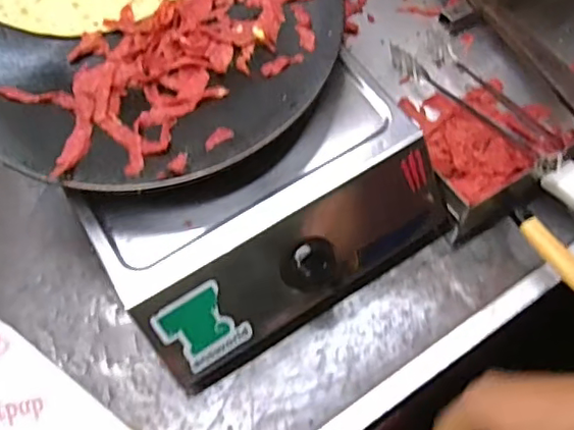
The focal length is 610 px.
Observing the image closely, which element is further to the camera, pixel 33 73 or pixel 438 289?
pixel 438 289

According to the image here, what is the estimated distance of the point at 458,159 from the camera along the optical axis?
1.849ft

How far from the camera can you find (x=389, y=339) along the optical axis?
0.551 meters

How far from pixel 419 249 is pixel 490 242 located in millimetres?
70

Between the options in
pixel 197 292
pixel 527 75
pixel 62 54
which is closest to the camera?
pixel 197 292

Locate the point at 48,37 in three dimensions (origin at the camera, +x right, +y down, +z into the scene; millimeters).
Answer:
(-206, -157, 534)

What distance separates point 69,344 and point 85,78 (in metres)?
0.237

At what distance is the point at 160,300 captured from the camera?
1.533 ft

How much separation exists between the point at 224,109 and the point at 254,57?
0.058 meters

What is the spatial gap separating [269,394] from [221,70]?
0.921 feet

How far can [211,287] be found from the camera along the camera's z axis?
1.580 feet

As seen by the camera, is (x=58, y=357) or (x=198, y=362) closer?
(x=198, y=362)

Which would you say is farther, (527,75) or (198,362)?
(527,75)

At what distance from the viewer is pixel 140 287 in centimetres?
46.5

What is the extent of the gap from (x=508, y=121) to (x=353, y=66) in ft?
0.553

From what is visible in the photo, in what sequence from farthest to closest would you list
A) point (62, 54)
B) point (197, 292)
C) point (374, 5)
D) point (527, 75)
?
point (374, 5), point (527, 75), point (62, 54), point (197, 292)

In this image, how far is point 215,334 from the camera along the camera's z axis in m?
0.501

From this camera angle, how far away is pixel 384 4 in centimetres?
68.0

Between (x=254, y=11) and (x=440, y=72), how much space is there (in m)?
0.221

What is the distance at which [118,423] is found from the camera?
537 millimetres

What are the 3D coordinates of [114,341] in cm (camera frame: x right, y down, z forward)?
(-15.3, 11.1, 57.1)

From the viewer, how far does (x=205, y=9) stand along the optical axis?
53.3cm

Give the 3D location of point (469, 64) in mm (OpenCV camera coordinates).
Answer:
(201, -166, 641)
